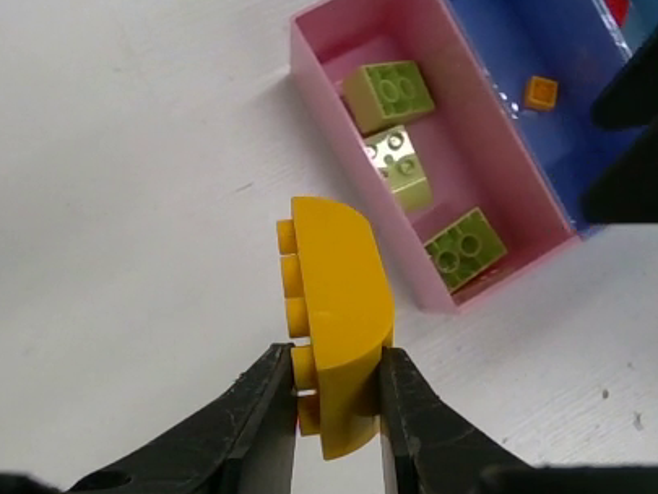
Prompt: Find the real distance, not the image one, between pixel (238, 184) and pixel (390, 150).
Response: Estimated: 3.6in.

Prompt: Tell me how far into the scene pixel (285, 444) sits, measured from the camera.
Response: It's roughly 5.2in from the lens.

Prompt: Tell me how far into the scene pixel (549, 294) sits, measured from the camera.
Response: Depth: 15.1in.

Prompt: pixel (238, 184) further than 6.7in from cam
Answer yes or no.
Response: Yes.

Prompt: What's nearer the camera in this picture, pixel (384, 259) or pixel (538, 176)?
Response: Pixel (538, 176).

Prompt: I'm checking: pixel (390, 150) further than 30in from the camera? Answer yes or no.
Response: No.

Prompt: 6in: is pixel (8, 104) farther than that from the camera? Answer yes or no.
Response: Yes.

